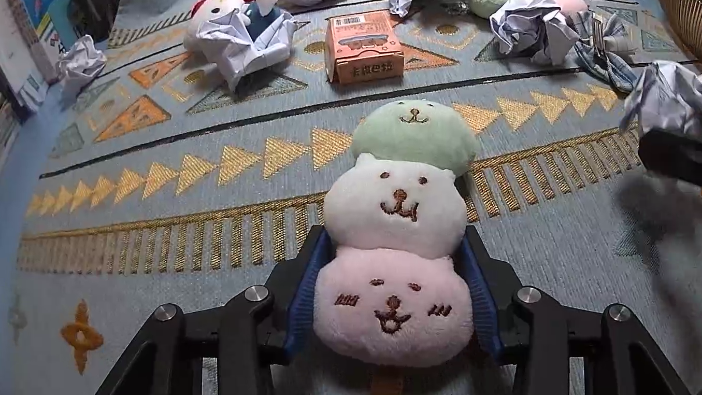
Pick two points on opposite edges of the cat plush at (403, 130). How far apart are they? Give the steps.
True size ≈ 4.9 cm
Endpoints: (361, 122), (478, 145)
Size in pixels = √((478 - 361)² + (145 - 122)²) = 119 px
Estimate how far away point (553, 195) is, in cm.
13.8
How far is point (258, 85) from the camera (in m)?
0.192
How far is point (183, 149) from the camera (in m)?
0.160
